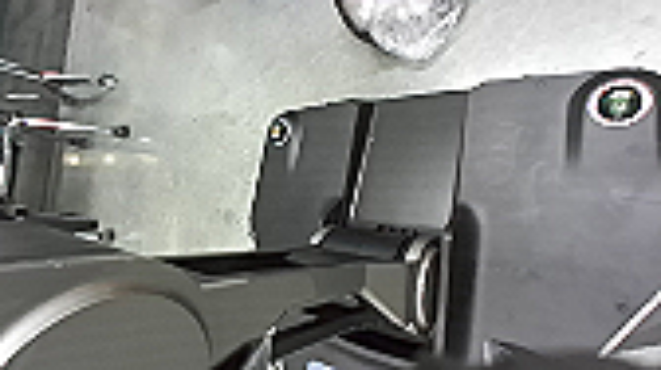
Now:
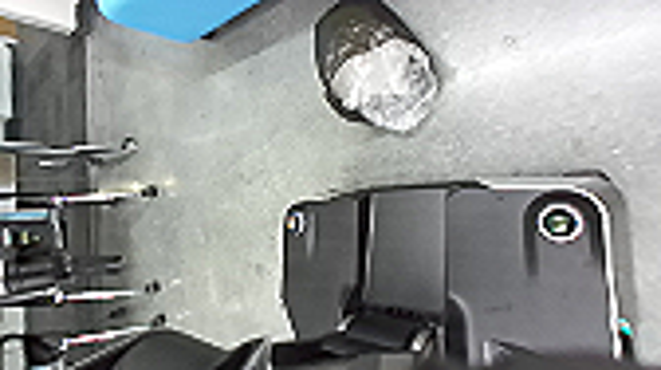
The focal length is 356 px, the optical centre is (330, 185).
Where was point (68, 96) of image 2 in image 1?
[51, 32]
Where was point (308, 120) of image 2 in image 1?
[308, 52]
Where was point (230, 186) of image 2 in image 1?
[210, 126]
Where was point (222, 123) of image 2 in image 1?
[212, 58]
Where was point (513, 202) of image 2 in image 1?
[557, 89]
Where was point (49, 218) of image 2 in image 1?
[3, 136]
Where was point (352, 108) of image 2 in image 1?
[361, 26]
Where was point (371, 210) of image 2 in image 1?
[373, 120]
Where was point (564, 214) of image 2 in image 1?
[628, 92]
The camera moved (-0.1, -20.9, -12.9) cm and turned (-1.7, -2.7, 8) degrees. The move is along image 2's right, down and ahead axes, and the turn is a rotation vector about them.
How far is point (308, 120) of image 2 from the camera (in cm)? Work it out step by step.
Match in image 1: (308, 52)
Lens distortion: small
Without the rotation = (308, 52) rotated by (1.7, 2.7, -8) degrees = (305, 44)
Shift in y = 44 − 120 = -76 px
Pixels from centre = 44 − 185 = -141 px
Depth = (focal length × move down − pixels from centre × move ahead) / shift = (356 × (-20.9) − (-141) × (-12.9)) / (-76) = (-7440.4 − 1818.9) / (-76) = -9259.3 / (-76) = 121.8 cm
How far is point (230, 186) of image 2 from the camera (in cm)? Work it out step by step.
Match in image 1: (210, 126)
Lens distortion: small
Without the rotation = (210, 126) rotated by (1.7, 2.7, -8) degrees = (220, 132)
Shift in y = 132 − 186 = -54 px
Pixels from centre = 132 − 185 = -53 px
Depth = (focal length × move down − pixels from centre × move ahead) / shift = (356 × (-20.9) − (-53) × (-12.9)) / (-54) = (-7440.4 − 683.7) / (-54) = -8124.1 / (-54) = 150.4 cm
